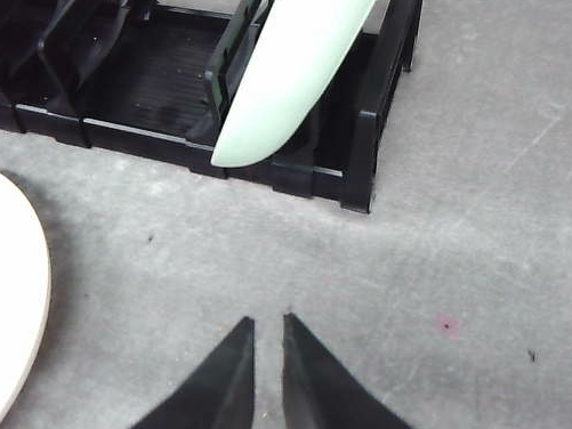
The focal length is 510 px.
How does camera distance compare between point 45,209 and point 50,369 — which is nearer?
point 50,369

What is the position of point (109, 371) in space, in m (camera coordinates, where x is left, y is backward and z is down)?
(0.085, -0.247, 0.075)

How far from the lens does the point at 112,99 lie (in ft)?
1.066

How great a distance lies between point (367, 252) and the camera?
0.871 feet

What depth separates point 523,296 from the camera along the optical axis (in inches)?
9.76

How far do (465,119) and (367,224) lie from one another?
90 mm

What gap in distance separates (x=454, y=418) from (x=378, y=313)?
2.14 inches

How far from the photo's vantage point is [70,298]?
0.268m

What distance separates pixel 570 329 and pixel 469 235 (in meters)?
0.060

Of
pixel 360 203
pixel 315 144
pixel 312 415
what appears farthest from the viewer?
pixel 360 203

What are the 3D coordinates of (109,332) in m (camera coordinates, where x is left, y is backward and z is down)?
(0.089, -0.257, 0.059)

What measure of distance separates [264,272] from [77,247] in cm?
10.7

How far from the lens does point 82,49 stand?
0.312 metres

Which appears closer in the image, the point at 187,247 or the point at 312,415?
the point at 312,415

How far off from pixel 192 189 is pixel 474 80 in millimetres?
181

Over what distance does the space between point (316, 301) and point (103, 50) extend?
202mm

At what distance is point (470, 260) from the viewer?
259mm

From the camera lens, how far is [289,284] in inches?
10.25

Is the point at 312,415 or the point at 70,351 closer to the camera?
the point at 312,415

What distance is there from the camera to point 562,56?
319mm

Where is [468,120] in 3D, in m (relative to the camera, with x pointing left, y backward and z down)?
(-0.105, -0.301, -0.054)

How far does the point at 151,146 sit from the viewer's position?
298 mm

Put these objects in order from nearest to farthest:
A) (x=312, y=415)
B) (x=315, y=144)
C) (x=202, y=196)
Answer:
1. (x=312, y=415)
2. (x=315, y=144)
3. (x=202, y=196)
